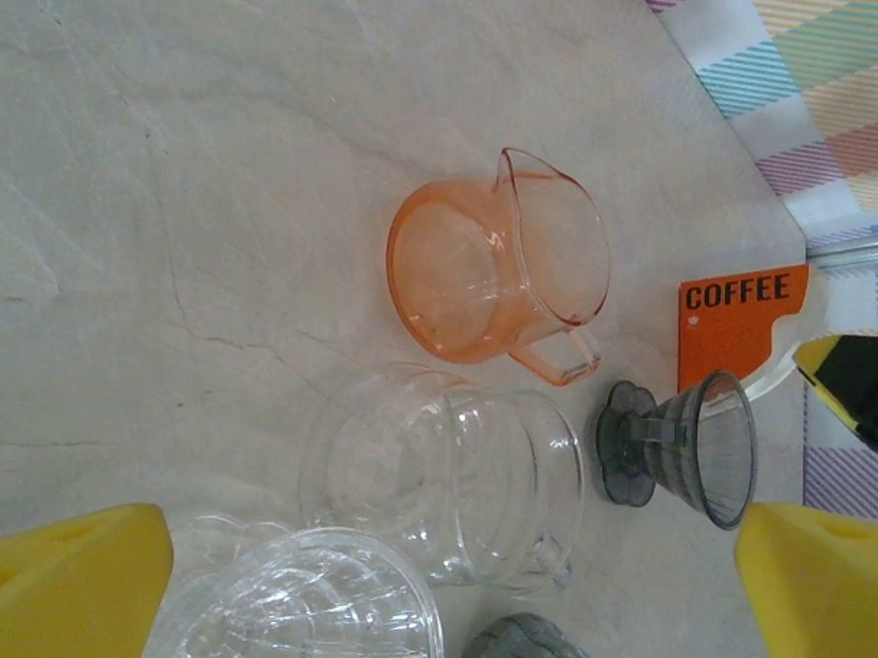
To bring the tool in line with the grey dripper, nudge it right.
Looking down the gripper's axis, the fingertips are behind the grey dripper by 21.1 centimetres.
